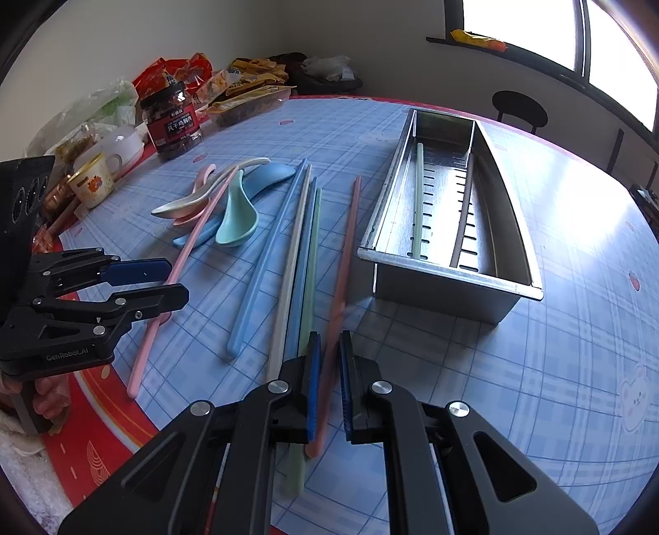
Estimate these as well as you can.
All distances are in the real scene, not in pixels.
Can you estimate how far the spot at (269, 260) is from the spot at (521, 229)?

16.9 cm

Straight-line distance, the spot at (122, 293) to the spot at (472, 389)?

20.0 cm

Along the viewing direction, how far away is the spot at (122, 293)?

11.1 cm

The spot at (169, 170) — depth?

33.4 cm

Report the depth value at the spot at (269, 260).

17.8 cm

